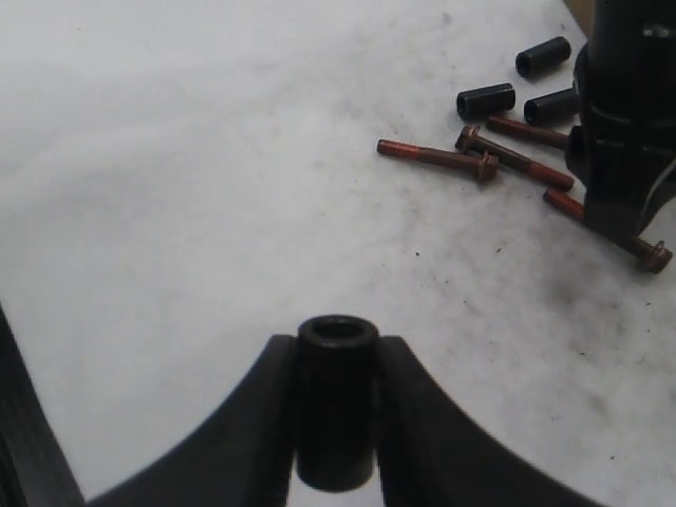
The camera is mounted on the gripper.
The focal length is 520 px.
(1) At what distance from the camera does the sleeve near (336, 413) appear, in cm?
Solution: Close to 10.6cm.
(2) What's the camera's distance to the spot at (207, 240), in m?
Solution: Its depth is about 0.304m.
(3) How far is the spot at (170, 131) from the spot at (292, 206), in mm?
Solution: Roughly 98mm.
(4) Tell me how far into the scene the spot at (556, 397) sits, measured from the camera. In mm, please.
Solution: The spot at (556, 397) sits about 268mm away.
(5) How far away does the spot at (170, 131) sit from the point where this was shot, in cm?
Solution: Somewhere near 33.8cm.
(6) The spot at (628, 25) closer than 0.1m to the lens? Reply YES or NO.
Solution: NO
